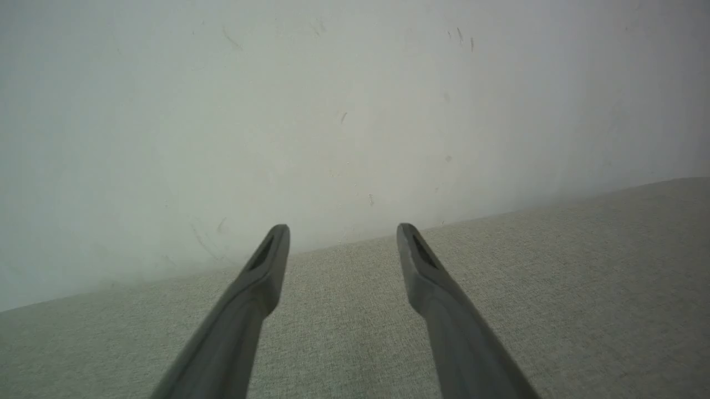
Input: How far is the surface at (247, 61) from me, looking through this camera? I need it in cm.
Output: Maybe 31.6 cm.
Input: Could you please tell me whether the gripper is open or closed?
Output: It is open.
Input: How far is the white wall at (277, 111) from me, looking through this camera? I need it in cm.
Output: The white wall at (277, 111) sits about 34.9 cm away.
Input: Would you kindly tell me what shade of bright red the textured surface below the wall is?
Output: The textured surface is not bright red; it is grey.
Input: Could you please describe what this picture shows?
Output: Two dark gripper fingers point toward a grey, fabric-like surface, with a pale, scuffed wall behind it.
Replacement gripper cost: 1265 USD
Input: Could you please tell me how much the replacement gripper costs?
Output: The replacement gripper costs 1265 USD.
